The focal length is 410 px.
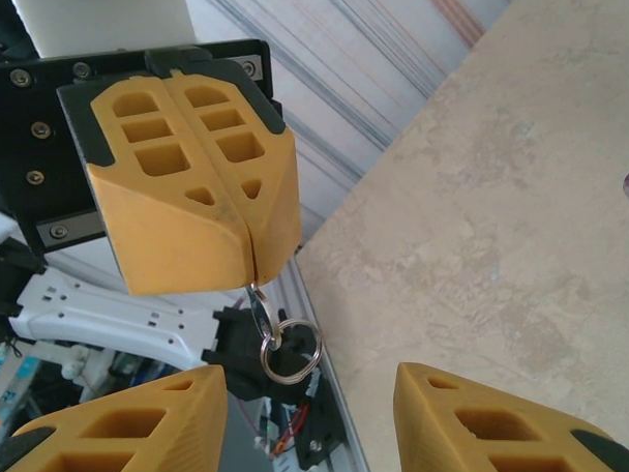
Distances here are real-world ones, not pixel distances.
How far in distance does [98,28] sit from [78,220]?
6.5cm

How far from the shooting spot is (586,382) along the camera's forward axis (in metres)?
0.290

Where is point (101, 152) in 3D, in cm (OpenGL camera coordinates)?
(-4.8, 1.9, -9.0)

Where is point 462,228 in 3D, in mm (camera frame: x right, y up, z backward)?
(165, 9, -454)

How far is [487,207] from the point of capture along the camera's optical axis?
441mm

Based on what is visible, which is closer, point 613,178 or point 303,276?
point 613,178

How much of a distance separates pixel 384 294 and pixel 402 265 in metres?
0.042

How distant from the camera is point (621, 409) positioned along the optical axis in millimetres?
268

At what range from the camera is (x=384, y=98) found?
2.275ft

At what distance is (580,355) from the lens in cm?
30.1

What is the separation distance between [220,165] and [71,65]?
0.064 meters

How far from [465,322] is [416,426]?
1.116 ft

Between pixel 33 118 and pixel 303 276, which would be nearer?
pixel 33 118

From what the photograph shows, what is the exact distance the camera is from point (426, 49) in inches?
26.35

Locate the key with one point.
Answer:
[257, 305]

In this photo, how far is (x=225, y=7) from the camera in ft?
1.901

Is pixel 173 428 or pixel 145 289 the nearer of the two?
pixel 173 428

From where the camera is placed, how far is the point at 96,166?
8.7 centimetres
